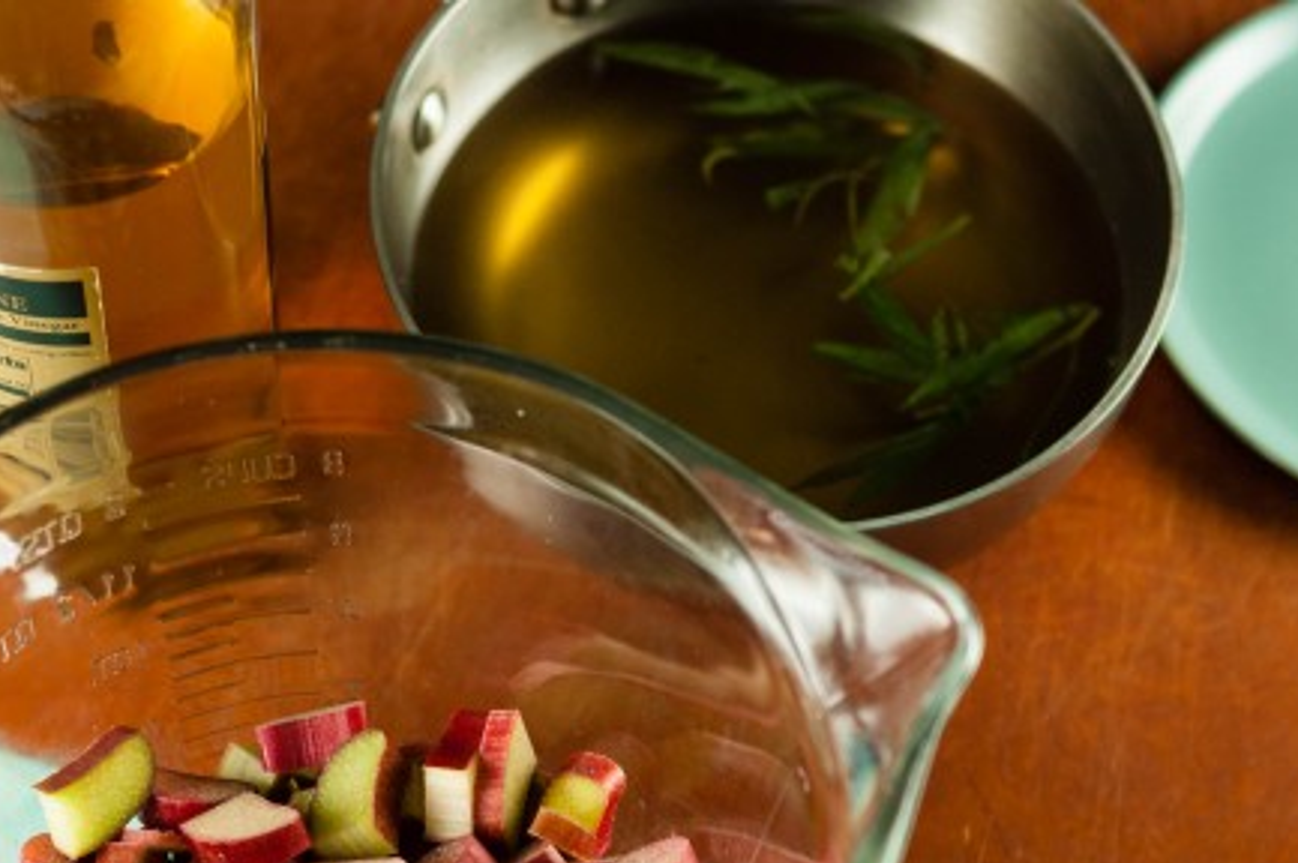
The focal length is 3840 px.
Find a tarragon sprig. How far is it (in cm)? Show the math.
Location: (876, 241)
Edges: (702, 49), (972, 415)
Apparent span = √((972 − 702)² + (415 − 49)²) = 455 px
Real span ≈ 10.3 cm
Depth = focal length × real span ÷ apparent span = 3840 × 10.3 ÷ 455 = 86.9 cm
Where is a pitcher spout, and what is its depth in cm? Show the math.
Location: (861, 645)
Edges: (747, 480), (906, 837)
Apparent span = √((906 − 747)² + (837 − 480)²) = 391 px
Real span ≈ 6.8 cm
Depth = focal length × real span ÷ apparent span = 3840 × 6.8 ÷ 391 = 66.8 cm
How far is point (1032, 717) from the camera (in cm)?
82.8
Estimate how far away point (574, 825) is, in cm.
71.6
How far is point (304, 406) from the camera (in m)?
0.717
